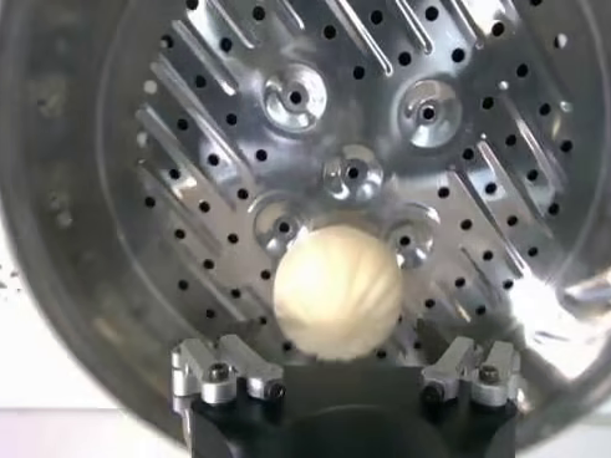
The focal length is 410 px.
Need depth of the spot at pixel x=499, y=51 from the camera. Maybe 22 centimeters.
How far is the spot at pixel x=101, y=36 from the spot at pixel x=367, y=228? They're about 17 centimeters apart.
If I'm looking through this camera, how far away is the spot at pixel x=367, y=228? The camera is 25 centimeters from the spot at pixel x=367, y=228.
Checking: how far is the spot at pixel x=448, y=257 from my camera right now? Approximately 25 centimeters.
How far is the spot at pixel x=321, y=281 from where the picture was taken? I'd estimate 21 centimeters.
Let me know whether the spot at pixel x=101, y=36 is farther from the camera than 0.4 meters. No.
